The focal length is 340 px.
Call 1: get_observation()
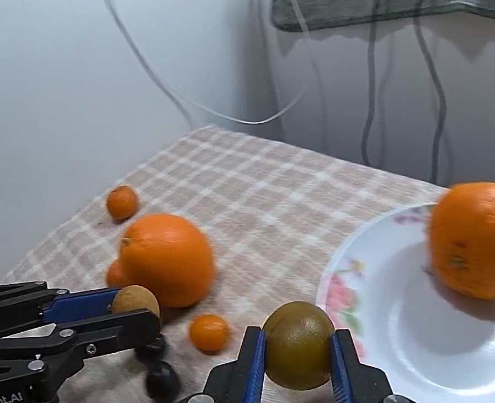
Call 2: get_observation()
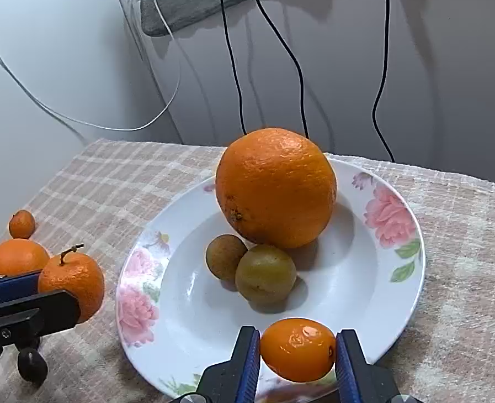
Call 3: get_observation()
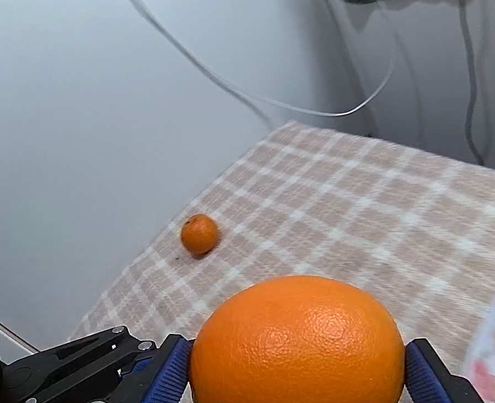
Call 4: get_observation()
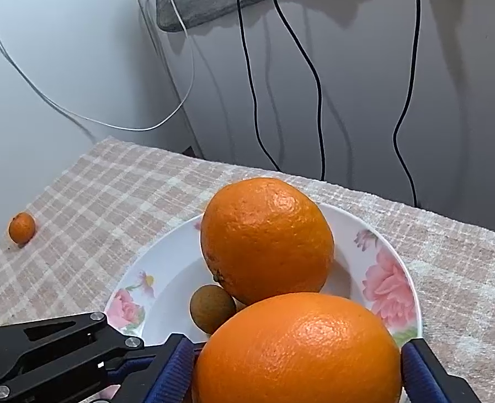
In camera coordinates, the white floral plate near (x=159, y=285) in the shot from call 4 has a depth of 21.2 cm.
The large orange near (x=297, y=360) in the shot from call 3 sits 8.4 cm from the camera.
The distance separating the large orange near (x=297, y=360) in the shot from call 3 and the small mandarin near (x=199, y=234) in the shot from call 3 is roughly 24.5 cm.
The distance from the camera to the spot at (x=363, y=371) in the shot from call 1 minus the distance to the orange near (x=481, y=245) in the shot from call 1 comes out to -6.3 cm.
